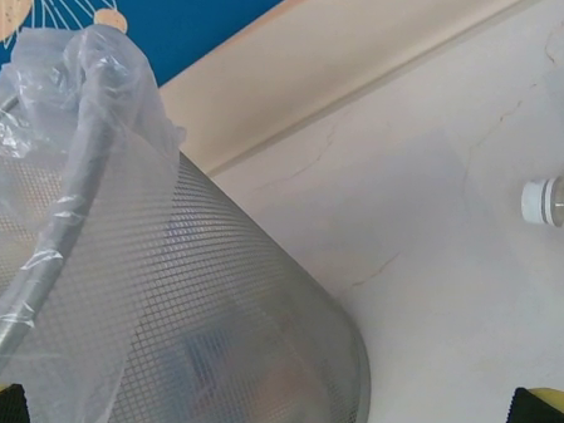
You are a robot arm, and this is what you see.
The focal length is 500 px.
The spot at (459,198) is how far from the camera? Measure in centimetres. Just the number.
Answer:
41.4
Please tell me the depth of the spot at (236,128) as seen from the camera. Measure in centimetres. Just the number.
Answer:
63.7
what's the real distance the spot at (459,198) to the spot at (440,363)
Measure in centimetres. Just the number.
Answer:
13.9
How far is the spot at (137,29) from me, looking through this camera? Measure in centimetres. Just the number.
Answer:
52.7
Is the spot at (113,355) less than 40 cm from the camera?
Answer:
yes
